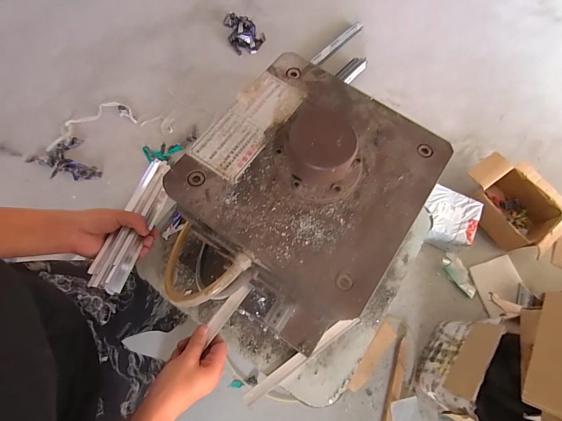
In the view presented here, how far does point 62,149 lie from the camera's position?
1.53 meters

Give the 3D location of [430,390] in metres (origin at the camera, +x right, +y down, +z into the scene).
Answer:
(0.559, 0.672, 1.163)

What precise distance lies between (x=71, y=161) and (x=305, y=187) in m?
1.63

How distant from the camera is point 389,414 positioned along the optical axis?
1.21 m

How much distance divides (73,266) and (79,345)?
24.1 centimetres

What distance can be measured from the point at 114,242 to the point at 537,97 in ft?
7.55

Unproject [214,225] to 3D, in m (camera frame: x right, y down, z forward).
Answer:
(-0.062, 0.014, 0.289)

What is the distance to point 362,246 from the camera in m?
0.29

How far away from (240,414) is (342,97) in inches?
51.19

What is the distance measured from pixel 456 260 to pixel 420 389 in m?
0.58

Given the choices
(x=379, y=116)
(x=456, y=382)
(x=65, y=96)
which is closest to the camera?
(x=379, y=116)

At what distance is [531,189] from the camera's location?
148.3 centimetres

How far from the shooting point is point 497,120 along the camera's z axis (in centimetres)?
174.5

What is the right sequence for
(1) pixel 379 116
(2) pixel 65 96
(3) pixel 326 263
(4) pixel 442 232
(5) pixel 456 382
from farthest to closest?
(2) pixel 65 96, (4) pixel 442 232, (5) pixel 456 382, (1) pixel 379 116, (3) pixel 326 263

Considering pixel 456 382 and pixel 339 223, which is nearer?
pixel 339 223

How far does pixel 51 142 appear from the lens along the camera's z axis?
157.4 centimetres

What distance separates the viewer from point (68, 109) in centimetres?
172.1

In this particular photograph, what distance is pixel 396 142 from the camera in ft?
1.10

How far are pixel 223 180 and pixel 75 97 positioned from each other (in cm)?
194.2

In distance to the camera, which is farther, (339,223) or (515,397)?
(515,397)

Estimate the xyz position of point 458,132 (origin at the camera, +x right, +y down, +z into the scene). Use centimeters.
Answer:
(95.2, -41.8, 169.3)

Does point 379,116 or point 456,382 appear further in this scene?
point 456,382

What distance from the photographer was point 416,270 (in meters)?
1.46
